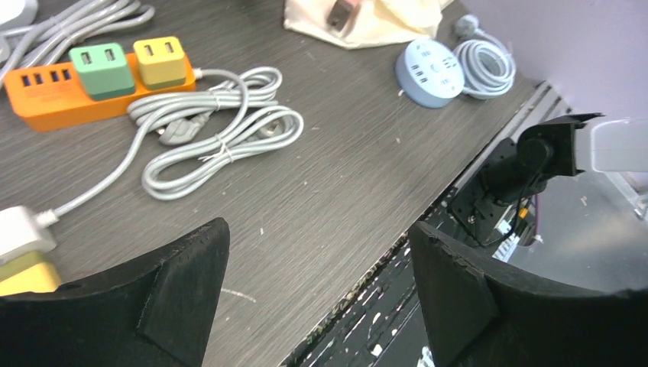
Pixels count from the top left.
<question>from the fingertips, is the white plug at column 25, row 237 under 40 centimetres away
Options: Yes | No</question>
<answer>Yes</answer>
